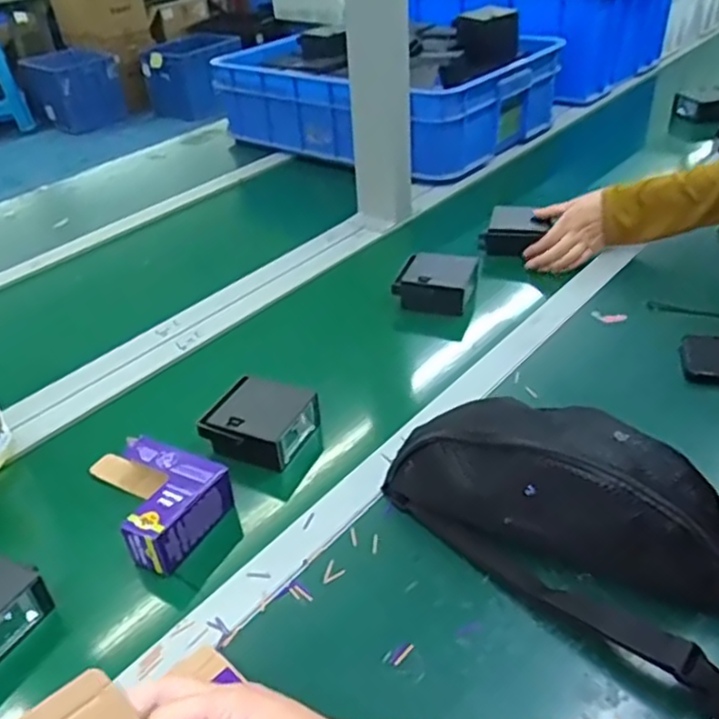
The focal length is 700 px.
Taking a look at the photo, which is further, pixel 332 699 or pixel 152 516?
pixel 152 516

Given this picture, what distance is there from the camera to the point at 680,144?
147.3cm

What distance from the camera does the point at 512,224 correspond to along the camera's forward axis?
100.8cm

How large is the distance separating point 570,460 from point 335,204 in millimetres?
968

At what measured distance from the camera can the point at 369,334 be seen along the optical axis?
1415 millimetres

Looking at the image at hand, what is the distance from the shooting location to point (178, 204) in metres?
1.30

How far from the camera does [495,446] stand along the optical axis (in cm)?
54.2

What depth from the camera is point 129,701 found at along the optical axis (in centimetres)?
35.5

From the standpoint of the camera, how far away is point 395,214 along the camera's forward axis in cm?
110.4

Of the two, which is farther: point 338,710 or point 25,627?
point 25,627

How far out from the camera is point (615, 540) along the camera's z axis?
50.8cm

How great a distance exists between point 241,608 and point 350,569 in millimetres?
92

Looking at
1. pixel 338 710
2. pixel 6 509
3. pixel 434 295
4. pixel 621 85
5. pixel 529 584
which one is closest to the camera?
pixel 338 710

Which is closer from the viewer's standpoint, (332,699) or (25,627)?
(332,699)

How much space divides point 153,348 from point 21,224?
0.58 m

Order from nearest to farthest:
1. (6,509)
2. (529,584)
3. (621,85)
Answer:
(529,584) → (6,509) → (621,85)

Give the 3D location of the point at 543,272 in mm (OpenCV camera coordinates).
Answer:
(250, -117, 974)

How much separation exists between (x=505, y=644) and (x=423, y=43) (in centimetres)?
114.7

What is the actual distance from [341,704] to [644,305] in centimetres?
60.5

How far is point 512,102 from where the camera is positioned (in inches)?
50.71

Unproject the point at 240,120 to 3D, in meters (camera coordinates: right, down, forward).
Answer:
(-0.245, -0.485, 1.464)

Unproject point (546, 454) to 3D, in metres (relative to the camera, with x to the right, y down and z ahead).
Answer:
(0.138, 0.071, 0.517)

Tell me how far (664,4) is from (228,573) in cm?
169.9
